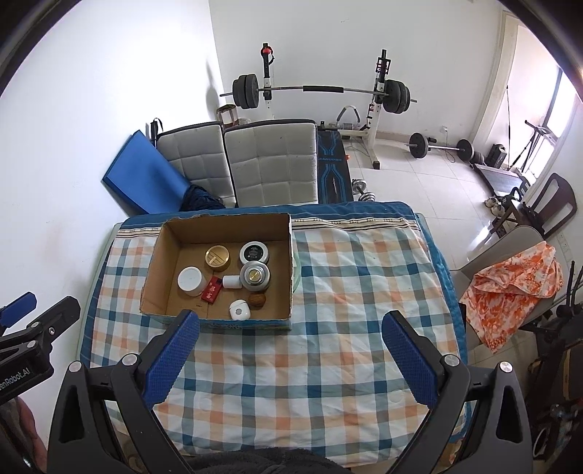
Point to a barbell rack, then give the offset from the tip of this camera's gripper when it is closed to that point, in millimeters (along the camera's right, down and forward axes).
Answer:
(323, 89), offset (288, -1368, 1399)

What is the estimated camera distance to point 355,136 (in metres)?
2.219

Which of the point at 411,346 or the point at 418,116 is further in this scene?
the point at 418,116

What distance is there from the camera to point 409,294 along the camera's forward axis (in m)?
0.518

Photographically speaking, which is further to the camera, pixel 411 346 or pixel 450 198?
pixel 450 198

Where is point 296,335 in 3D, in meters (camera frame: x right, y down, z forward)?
(0.018, 0.199, 0.485)

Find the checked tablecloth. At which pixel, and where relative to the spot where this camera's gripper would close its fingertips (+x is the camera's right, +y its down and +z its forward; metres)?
(364, 292), offset (0.189, 0.073, 0.405)

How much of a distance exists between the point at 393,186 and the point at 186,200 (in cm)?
166.6

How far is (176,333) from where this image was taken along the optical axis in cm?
8.7

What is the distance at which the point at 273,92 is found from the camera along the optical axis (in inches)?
71.58

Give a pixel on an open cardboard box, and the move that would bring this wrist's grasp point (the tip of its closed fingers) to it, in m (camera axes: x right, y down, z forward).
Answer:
(160, 248), offset (-0.334, -0.037, 0.388)

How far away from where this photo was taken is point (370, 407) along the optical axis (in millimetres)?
382

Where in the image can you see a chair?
(503, 248)

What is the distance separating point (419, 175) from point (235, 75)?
6.913ft

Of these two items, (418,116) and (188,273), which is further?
(418,116)

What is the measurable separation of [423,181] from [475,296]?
1.454m

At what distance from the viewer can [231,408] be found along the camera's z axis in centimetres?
39.1

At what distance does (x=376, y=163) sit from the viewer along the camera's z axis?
1908 mm

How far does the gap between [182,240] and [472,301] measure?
122.9 centimetres

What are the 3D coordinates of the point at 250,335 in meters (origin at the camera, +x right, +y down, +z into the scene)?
(-0.088, 0.200, 0.487)

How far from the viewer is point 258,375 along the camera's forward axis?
43.6 centimetres
